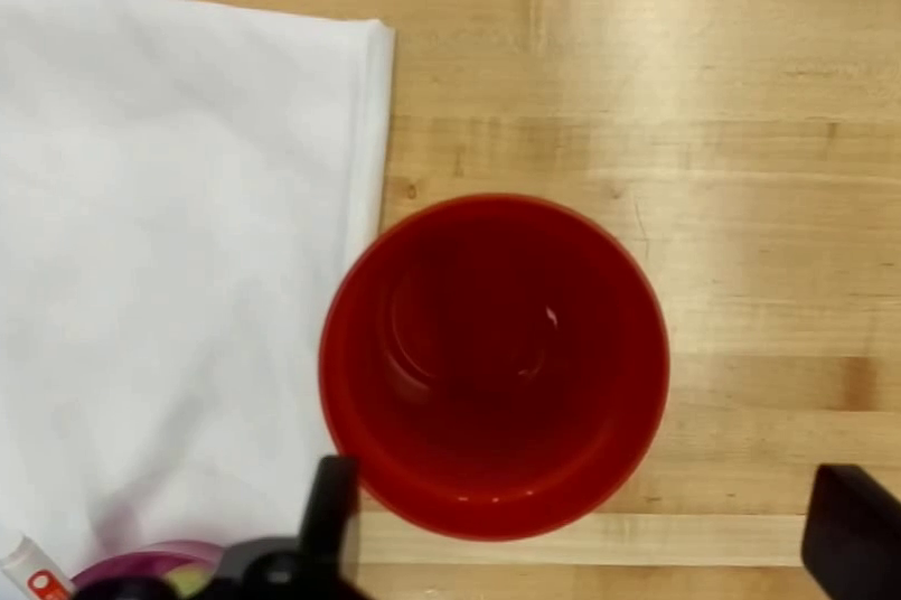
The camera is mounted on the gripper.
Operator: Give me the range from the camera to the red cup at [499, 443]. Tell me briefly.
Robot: Estimated at 0.281 meters.
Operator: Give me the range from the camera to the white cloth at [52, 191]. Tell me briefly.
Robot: Estimated at 0.360 meters.
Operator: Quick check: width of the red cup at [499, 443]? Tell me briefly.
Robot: Just about 0.093 meters.
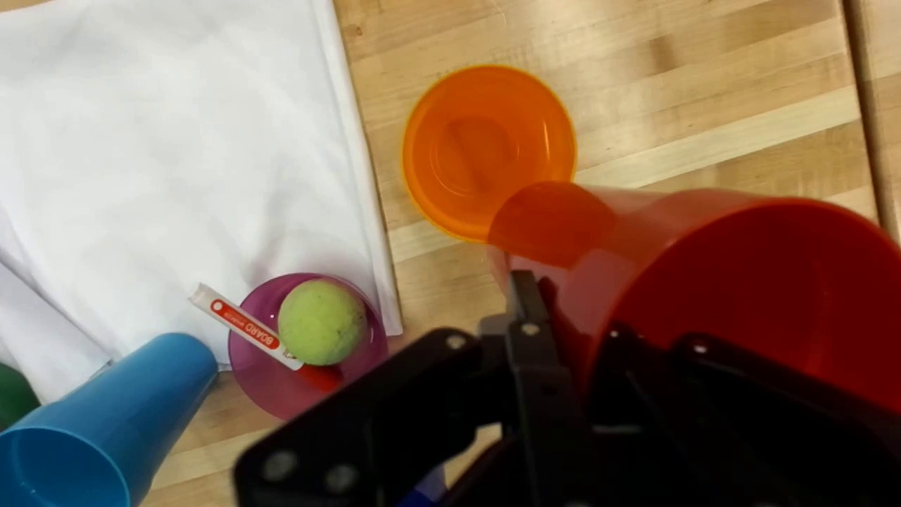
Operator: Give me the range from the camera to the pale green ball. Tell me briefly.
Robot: Estimated at 0.363 meters.
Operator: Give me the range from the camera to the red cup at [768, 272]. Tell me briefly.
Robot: Estimated at 0.174 meters.
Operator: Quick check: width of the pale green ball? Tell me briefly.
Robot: Just about 0.061 meters.
